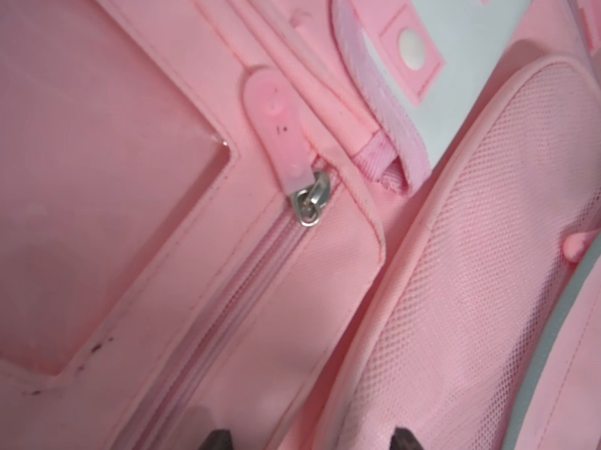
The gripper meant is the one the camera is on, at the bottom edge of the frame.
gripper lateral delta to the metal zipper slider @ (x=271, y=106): left by 11 mm
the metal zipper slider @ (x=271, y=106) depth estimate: 90 mm
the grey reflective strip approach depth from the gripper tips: 56 mm
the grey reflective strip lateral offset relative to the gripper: right by 106 mm
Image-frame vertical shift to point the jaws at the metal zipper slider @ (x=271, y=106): up
